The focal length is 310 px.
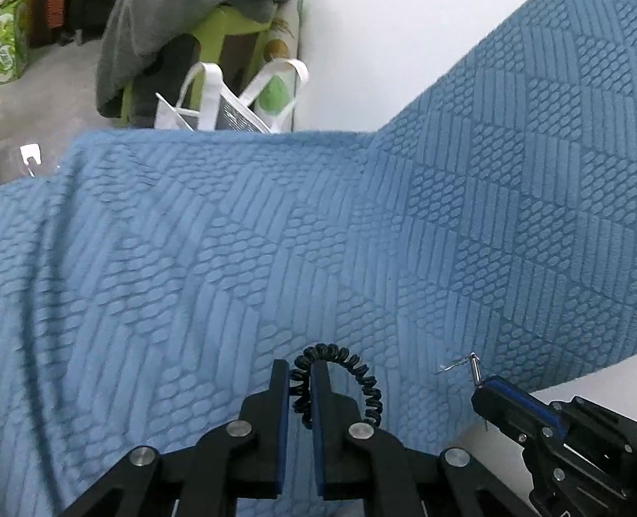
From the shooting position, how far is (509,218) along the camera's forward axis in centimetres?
26.3

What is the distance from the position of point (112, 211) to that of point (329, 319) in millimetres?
190

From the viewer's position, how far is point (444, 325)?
302mm

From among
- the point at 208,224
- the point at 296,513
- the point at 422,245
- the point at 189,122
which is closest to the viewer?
the point at 296,513

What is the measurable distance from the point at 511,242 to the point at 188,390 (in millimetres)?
302

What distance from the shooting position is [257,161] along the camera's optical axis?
290 millimetres

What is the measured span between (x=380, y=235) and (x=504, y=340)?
6.68 inches

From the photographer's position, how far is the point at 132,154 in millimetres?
228

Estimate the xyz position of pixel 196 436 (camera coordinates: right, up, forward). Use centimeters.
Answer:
(-7.3, -10.7, 15.7)

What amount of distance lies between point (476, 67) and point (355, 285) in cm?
27.2

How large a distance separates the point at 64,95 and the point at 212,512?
1.225 metres

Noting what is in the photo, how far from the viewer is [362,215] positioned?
325 mm

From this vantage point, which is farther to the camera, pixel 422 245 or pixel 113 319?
pixel 422 245

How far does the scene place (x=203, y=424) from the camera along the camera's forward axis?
0.534ft

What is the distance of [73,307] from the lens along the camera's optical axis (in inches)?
6.11

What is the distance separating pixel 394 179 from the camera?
344 mm

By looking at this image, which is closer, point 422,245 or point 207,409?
point 207,409

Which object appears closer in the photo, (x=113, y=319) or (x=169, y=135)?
(x=113, y=319)

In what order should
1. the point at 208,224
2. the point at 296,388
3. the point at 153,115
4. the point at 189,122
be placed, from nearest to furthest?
the point at 296,388 → the point at 208,224 → the point at 189,122 → the point at 153,115

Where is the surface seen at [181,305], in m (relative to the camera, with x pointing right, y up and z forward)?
(-0.091, -0.031, 0.193)

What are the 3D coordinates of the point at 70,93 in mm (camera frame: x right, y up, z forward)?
(-820, 598, 700)

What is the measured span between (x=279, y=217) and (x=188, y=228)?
0.263 feet

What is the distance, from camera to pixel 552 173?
221mm
